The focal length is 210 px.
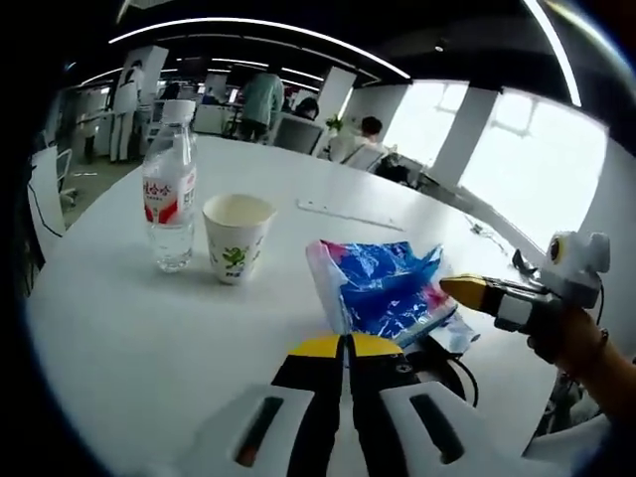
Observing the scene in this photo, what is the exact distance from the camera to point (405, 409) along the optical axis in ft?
0.15

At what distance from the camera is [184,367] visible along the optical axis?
11.6cm

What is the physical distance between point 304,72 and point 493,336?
21.221 ft

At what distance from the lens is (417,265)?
0.19 m

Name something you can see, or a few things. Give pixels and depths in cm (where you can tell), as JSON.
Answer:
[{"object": "thin white strip", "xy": [348, 214], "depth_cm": 48.6}, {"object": "white table", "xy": [149, 328]}, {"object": "paper cup", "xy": [236, 237], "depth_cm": 17.1}, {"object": "water bottle", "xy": [169, 194]}]

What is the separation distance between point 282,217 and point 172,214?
23.1cm

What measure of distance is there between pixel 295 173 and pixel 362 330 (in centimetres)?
57.7

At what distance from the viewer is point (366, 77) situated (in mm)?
4298

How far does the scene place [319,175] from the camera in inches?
26.80

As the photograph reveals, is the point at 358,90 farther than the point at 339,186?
Yes

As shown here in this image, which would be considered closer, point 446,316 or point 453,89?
point 446,316

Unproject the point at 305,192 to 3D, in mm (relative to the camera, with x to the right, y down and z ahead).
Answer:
(-81, -131, 508)

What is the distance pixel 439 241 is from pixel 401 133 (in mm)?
3844

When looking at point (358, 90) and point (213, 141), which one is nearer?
point (213, 141)

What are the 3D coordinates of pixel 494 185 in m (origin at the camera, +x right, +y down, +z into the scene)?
(1.889, -0.723, 1.963)

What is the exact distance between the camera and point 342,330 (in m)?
0.12

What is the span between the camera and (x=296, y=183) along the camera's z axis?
0.54m

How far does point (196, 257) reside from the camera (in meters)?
0.21
